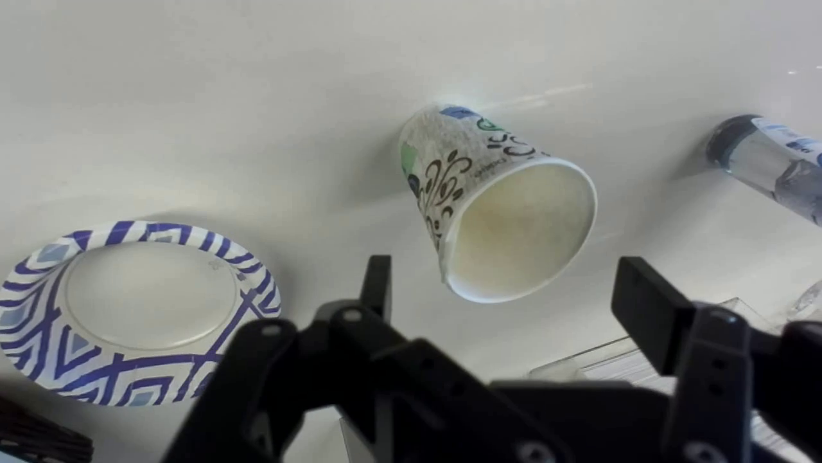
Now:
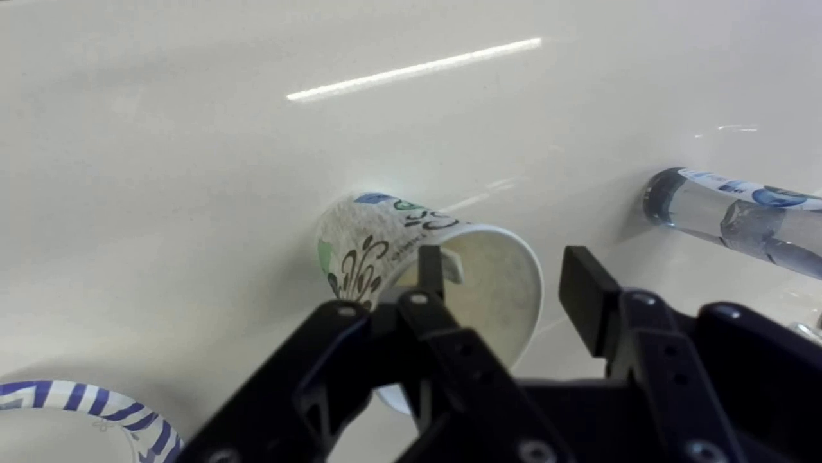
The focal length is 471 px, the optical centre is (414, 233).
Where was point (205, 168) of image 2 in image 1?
[317, 65]
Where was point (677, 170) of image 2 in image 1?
[750, 118]
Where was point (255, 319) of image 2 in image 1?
[339, 200]
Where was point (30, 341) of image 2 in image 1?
[170, 191]
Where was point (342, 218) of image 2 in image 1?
[428, 127]
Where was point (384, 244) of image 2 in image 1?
[468, 161]
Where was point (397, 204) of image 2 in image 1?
[479, 123]
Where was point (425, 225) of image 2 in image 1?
[505, 150]
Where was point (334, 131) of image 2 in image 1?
[432, 43]
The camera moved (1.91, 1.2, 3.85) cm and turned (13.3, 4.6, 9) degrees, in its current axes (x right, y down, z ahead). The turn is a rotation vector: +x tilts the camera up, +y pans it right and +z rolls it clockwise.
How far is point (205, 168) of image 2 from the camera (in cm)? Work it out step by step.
Match in image 1: (317, 65)
Lens distortion: small
Without the rotation = (317, 65) rotated by (-13.3, -4.6, -9) degrees = (267, 197)
Shift in x = 267 - 205 = 62 px
Pixels from centre = 267 - 414 = -147 px
Depth = (focal length × move right - pixels from centre × move ahead) / shift = (471 × 1.91 - (-147) × 3.85) / 62 = (899.61 - (-565.95)) / 62 = 1465.56 / 62 = 23.6 cm
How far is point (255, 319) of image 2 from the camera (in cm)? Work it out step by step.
Match in image 1: (339, 200)
Lens distortion: small
Without the rotation = (339, 200) rotated by (-13.3, -4.6, -9) degrees = (303, 326)
Shift in x = 303 - 255 = 48 px
Pixels from centre = 303 - 414 = -111 px
Depth = (focal length × move right - pixels from centre × move ahead) / shift = (471 × 1.91 - (-111) × 3.85) / 48 = (899.61 - (-427.35)) / 48 = 1326.96 / 48 = 27.6 cm
